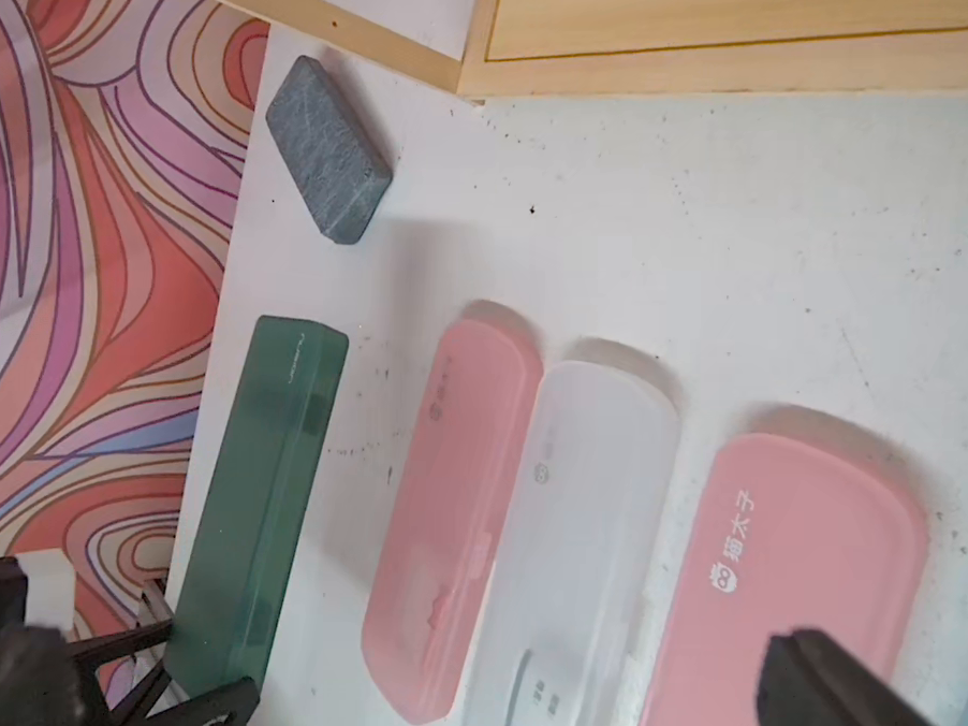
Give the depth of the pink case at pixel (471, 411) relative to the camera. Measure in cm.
42.4 cm.
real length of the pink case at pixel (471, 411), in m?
0.219 m.
